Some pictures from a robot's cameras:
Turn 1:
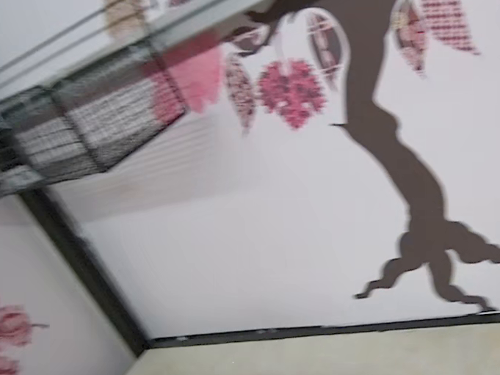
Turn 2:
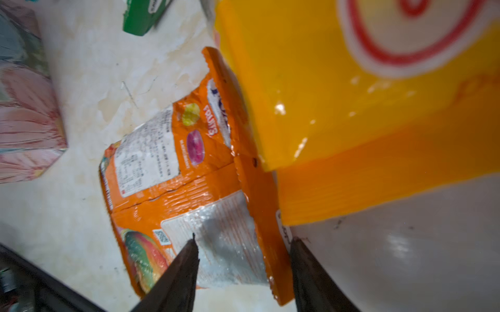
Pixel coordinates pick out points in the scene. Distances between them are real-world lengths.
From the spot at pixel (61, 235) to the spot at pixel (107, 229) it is 11.7 centimeters.
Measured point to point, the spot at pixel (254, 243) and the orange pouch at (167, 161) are 6.3 centimeters apart.
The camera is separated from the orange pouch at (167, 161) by 10.2 centimeters.
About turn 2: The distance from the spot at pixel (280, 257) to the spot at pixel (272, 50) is 7.9 centimeters.
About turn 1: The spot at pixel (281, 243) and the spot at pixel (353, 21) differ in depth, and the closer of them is the spot at pixel (353, 21).
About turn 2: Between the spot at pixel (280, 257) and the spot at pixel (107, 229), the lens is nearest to the spot at pixel (280, 257).
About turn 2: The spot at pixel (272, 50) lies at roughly 4.7 centimeters from the camera.
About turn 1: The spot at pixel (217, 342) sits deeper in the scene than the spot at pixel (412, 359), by 29.2 centimeters.
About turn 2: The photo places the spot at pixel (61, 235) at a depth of 24.4 centimeters.
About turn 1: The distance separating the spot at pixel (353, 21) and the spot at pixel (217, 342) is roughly 53.7 centimeters.
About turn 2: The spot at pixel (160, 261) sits 11.6 centimeters from the camera.
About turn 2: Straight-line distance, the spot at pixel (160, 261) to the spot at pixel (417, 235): 14.5 centimeters.
